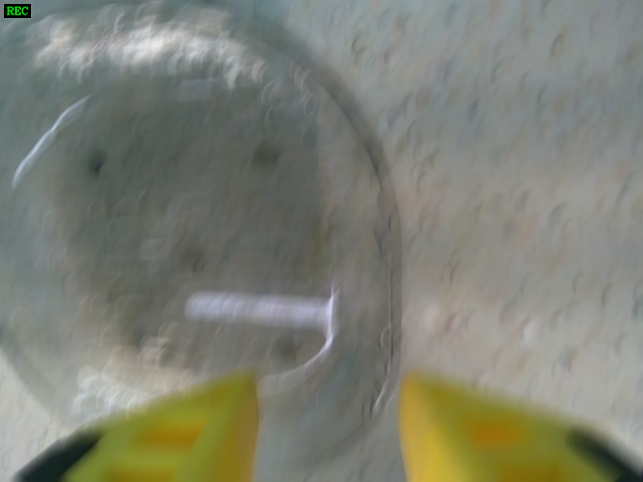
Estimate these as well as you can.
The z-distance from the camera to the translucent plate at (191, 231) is 0.131 meters.
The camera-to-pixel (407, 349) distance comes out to 0.126 meters.
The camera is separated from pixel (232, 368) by 0.145 meters.
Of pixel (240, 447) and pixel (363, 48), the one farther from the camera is pixel (363, 48).
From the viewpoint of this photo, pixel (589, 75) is 0.092 meters away.
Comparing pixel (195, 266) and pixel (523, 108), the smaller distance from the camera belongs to pixel (523, 108).
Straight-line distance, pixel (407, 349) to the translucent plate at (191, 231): 0.081 meters.
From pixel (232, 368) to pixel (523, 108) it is 0.125 meters.
